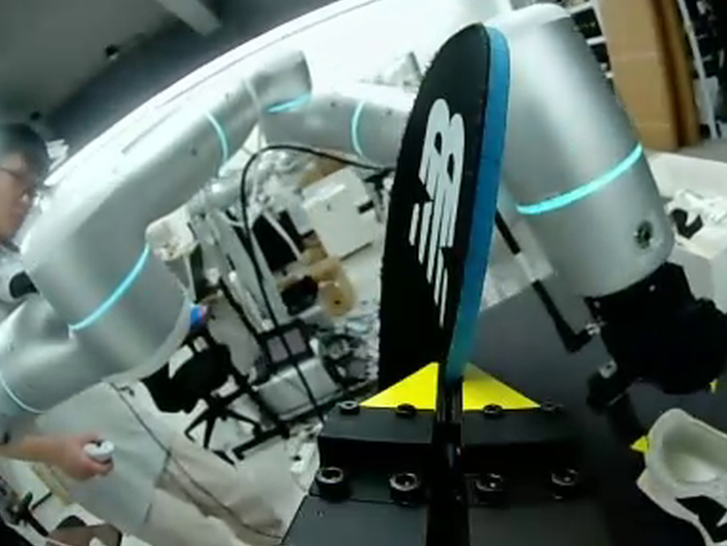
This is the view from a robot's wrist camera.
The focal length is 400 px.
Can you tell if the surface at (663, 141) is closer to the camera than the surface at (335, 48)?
yes
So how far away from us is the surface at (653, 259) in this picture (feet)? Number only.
0.7
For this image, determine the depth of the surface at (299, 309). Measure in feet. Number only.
8.3
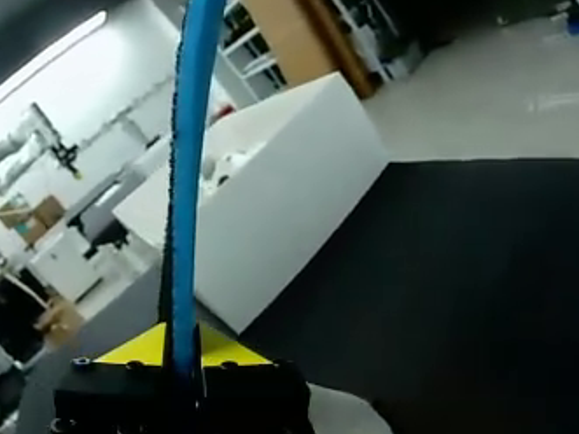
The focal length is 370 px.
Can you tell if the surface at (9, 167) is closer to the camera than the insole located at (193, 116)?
no
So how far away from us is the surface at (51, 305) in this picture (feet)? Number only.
10.9
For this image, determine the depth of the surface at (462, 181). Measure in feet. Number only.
1.3
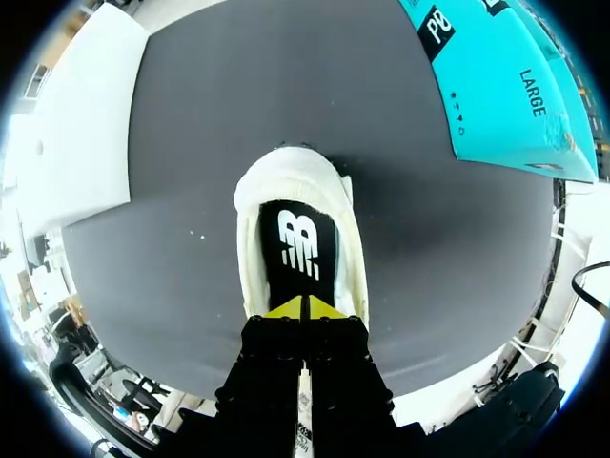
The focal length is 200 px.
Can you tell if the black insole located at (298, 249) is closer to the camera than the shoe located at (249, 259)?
no
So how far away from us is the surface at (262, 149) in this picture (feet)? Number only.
0.6
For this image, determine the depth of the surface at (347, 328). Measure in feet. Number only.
0.3
